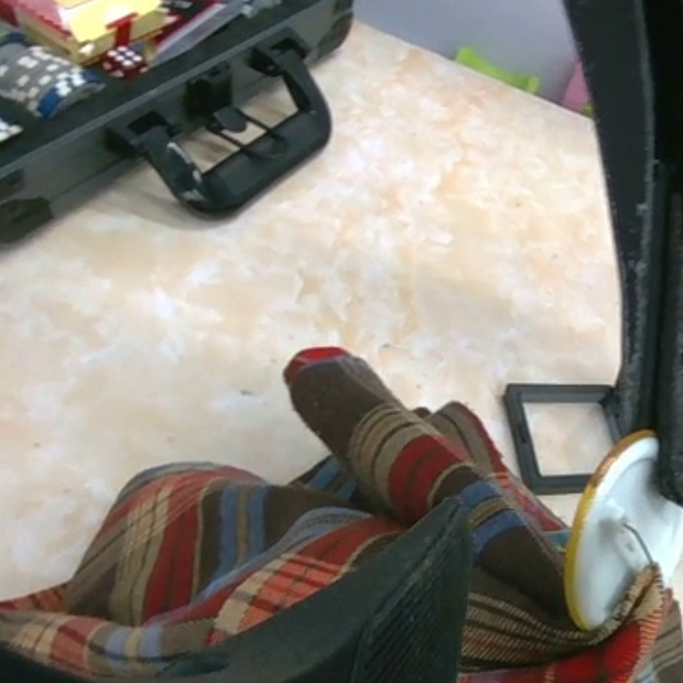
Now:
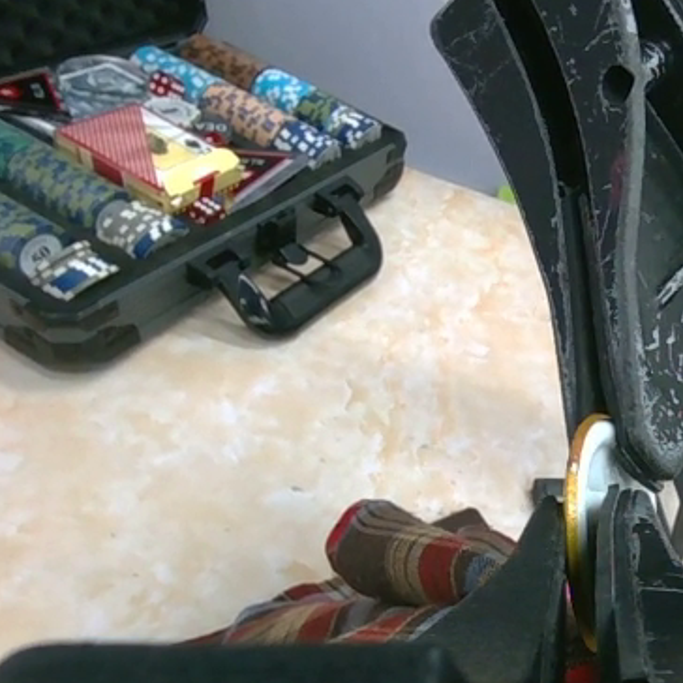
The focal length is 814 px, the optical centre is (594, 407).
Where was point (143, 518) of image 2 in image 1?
[71, 426]
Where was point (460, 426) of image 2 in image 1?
[424, 324]
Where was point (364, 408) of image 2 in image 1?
[318, 301]
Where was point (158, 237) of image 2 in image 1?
[67, 92]
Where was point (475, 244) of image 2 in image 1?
[434, 116]
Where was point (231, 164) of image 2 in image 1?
[151, 5]
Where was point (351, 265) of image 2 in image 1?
[297, 135]
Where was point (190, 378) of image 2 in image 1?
[115, 262]
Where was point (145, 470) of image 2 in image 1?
[70, 369]
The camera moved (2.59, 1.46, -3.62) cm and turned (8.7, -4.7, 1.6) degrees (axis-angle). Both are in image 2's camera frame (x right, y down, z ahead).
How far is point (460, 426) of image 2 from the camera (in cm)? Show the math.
Same point in image 1: (424, 324)
Lens distortion: small
With the camera's turn undone = (424, 324) rotated by (-8.7, 4.7, -1.6) degrees = (493, 452)
Parallax in x = 493 − 460 = 33 px
Pixels from centre = 493 − 594 = -101 px
Depth = (focal length × move right − pixels from centre × move ahead) ÷ parallax = (814 × 2.59 − (-101) × (-3.62)) ÷ 33 = (2108.26 − 365.62) ÷ 33 = 1742.64 ÷ 33 = 52.8 cm
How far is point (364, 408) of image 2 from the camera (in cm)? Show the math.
Same point in image 1: (318, 301)
Lens distortion: small
With the camera's turn undone = (318, 301) rotated by (-8.7, 4.7, -1.6) degrees = (391, 433)
Parallax in x = 391 − 364 = 27 px
Pixels from centre = 391 − 594 = -203 px
Depth = (focal length × move right − pixels from centre × move ahead) ÷ parallax = (814 × 2.59 − (-203) × (-3.62)) ÷ 27 = (2108.26 − 734.86) ÷ 27 = 1373.4 ÷ 27 = 50.9 cm
